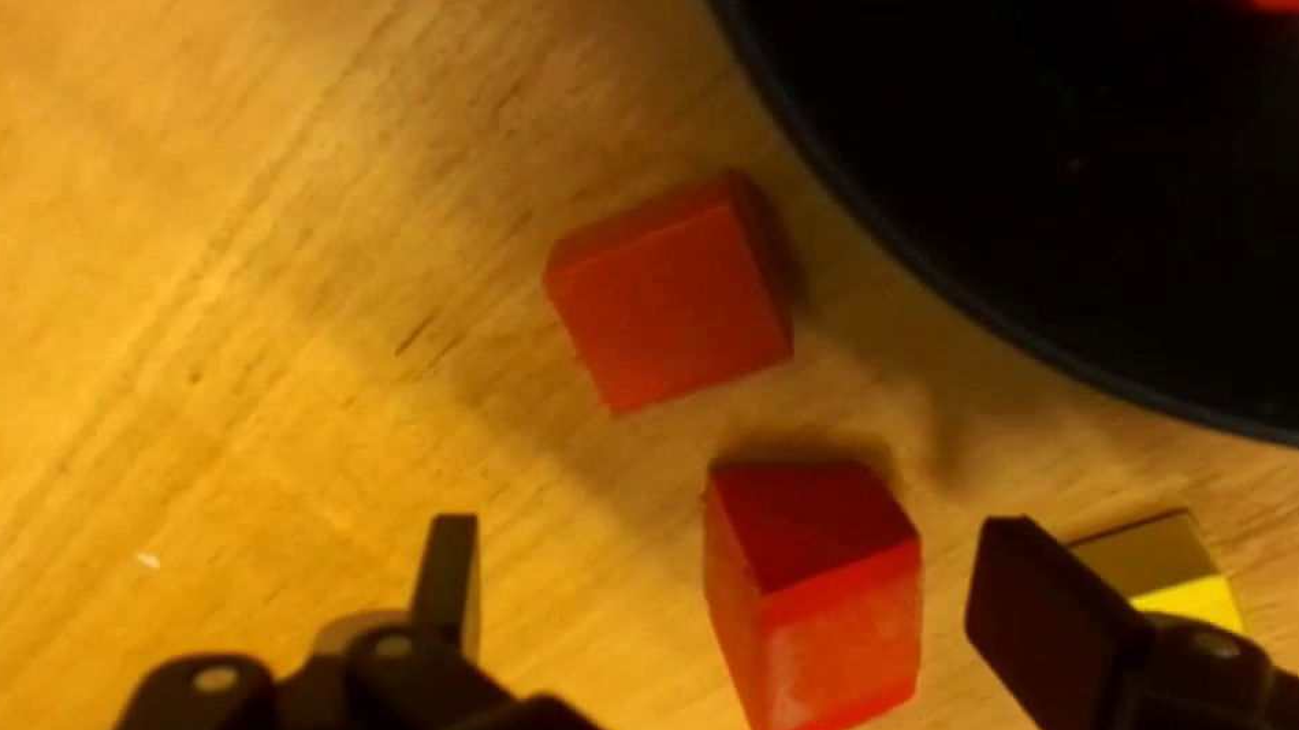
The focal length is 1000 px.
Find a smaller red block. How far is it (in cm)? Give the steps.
Location: (669, 313)
Endpoints: (643, 204), (712, 386)
Size in the image = √((712 − 643)² + (386 − 204)²) = 195 px
Physical size ≈ 3.1 cm
Distance = focal length × physical size / size in the image = 1000 × 3.1 / 195 = 15.9 cm
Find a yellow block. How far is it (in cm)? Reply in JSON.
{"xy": [1154, 558], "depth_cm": 17.8}
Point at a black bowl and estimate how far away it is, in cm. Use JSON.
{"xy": [1046, 237], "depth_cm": 11.3}
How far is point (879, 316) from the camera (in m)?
0.172
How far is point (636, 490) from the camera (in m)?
0.200
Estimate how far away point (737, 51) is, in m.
0.089
